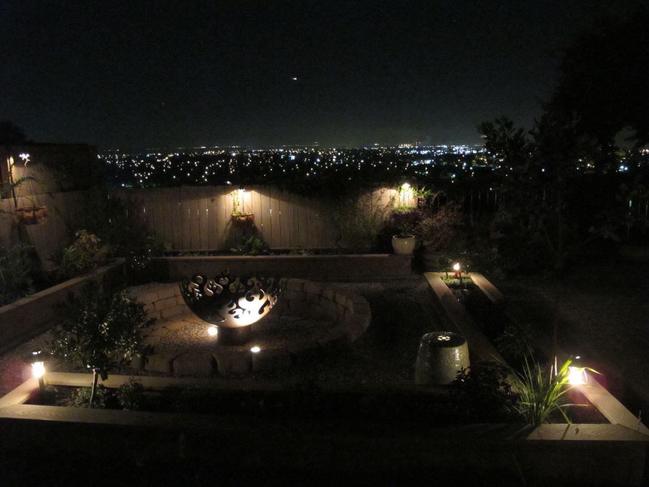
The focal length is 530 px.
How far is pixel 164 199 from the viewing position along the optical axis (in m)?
11.2

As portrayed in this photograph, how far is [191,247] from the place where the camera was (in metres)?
11.3

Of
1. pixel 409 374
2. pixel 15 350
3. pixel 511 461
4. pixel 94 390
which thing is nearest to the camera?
pixel 511 461

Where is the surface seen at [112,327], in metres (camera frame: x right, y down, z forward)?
(-1.77, 0.70, 4.42)

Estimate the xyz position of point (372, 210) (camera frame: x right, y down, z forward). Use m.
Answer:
(1.00, -0.69, 10.93)

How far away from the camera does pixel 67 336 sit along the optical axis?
463cm

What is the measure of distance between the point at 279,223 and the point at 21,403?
7416 millimetres

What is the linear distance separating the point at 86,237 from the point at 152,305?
239 centimetres

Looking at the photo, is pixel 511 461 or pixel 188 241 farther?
pixel 188 241

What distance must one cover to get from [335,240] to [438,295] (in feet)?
13.2

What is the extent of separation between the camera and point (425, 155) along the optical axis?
45.9 feet

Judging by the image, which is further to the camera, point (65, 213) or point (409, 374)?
point (65, 213)

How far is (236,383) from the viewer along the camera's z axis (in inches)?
168

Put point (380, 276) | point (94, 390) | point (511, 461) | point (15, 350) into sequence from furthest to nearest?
1. point (380, 276)
2. point (15, 350)
3. point (94, 390)
4. point (511, 461)

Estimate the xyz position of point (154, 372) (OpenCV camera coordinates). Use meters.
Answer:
(-1.68, 1.28, 5.26)

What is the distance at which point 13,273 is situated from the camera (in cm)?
705

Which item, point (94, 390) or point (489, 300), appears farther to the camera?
point (489, 300)

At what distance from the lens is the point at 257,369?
17.0ft

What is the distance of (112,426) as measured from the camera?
137 inches

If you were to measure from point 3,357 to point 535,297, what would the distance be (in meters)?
7.34

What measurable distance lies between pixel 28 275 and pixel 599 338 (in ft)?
26.0

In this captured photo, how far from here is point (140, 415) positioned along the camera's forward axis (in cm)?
359

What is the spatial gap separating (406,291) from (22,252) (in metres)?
6.18
